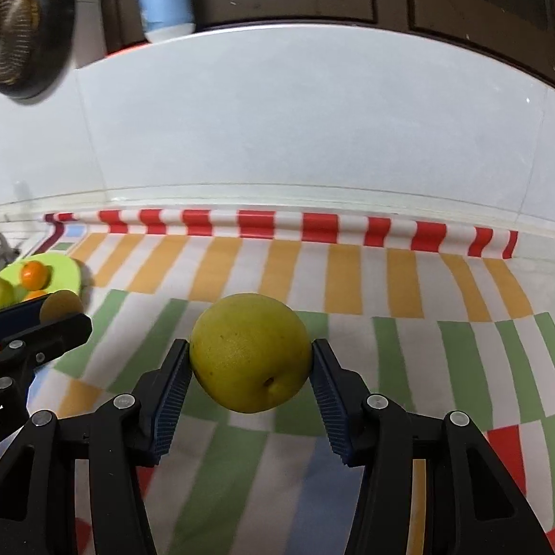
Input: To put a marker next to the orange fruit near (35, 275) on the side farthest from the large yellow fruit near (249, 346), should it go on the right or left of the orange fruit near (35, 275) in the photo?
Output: left
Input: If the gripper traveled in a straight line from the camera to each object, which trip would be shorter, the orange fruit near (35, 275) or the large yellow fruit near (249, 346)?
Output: the large yellow fruit
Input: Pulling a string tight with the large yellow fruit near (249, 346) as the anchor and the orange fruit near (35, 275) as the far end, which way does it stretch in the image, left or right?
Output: left
